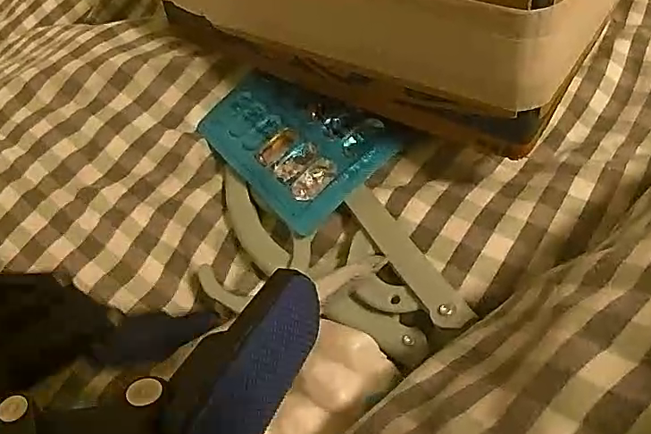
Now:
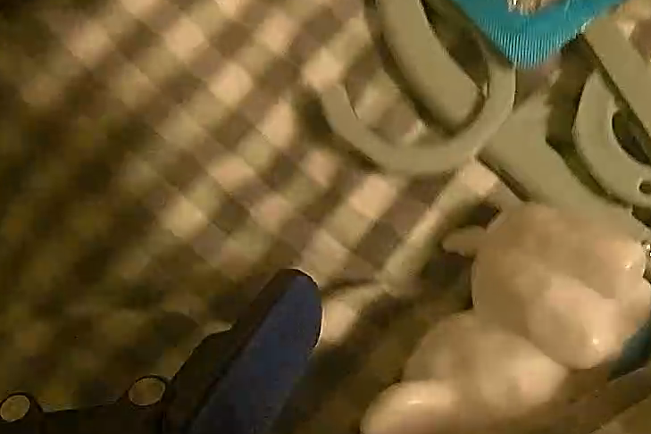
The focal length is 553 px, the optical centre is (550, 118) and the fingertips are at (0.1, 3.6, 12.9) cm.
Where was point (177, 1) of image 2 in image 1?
[111, 220]
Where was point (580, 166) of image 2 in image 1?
[353, 293]
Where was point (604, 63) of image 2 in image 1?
[362, 223]
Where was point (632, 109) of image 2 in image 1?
[381, 250]
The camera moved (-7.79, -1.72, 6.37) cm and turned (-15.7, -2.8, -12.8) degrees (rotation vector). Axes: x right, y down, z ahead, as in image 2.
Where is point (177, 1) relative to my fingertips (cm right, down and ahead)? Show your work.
In image 1: (111, 220)
Lens distortion: too large to triangulate
Depth by eye ≈ 12.3 cm
Right of the camera ≈ -10.2 cm
Down from the camera ≈ -3.2 cm
From the fingertips = (right, down, depth) - fingertips = (-10.2, -3.2, 12.3) - (0.1, 3.6, 12.9) = (-10.3, -6.8, -0.6) cm
Would closing now pinch that exact spot? no
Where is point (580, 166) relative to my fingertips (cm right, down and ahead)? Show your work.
In image 1: (353, 293)
Lens distortion: too large to triangulate
Depth by eye ≈ 14.1 cm
Right of the camera = (x - centre x) × depth / focal length = (580 - 550) × 14.1 / 553 = 0.8 cm
Down from the camera = (y - centre y) × depth / focal length = (166 - 118) × 14.1 / 553 = 1.2 cm
From the fingertips = (right, down, depth) - fingertips = (0.8, 1.2, 14.1) - (0.1, 3.6, 12.9) = (0.7, -2.4, 1.2) cm
Would closing now pinch that exact spot? no
